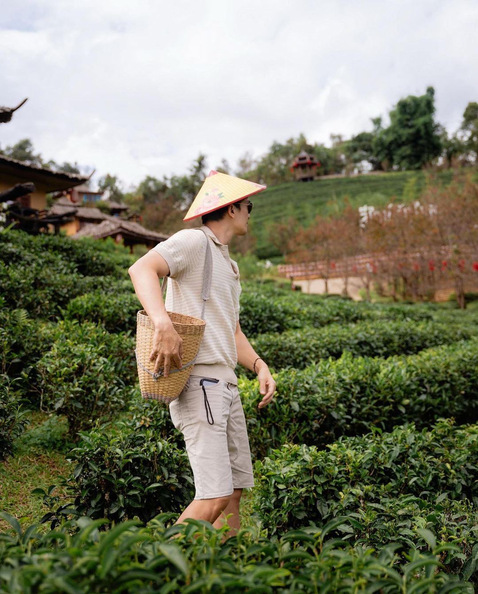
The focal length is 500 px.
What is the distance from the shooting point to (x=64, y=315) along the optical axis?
5590 millimetres

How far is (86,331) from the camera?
15.1 feet

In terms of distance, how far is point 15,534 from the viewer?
219 cm

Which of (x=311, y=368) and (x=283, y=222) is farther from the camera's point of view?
(x=283, y=222)

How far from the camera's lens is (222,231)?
7.34 ft

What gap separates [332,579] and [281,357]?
171 inches

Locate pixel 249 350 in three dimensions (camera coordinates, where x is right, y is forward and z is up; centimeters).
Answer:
(5, 246, -27)

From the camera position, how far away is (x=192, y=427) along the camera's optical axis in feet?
6.42

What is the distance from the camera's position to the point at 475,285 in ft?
66.4

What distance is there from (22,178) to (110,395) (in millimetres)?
15248

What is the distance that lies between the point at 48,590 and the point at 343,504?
1780 millimetres

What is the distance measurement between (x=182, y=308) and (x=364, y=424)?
2.49 metres

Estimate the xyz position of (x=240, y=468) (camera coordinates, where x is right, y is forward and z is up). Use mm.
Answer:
(7, 2119, -733)

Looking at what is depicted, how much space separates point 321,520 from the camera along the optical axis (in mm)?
2551

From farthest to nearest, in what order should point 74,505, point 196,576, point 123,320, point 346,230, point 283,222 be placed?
point 283,222, point 346,230, point 123,320, point 74,505, point 196,576

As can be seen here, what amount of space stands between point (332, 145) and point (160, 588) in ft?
253

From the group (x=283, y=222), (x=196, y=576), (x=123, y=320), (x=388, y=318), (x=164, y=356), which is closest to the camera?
(x=196, y=576)

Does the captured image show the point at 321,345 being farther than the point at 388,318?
No

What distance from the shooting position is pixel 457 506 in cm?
240

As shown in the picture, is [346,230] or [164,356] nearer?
[164,356]

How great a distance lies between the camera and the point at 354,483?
2.74m

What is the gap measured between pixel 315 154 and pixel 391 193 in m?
22.1

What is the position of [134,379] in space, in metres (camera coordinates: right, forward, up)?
(-1.00, 4.74, -0.79)
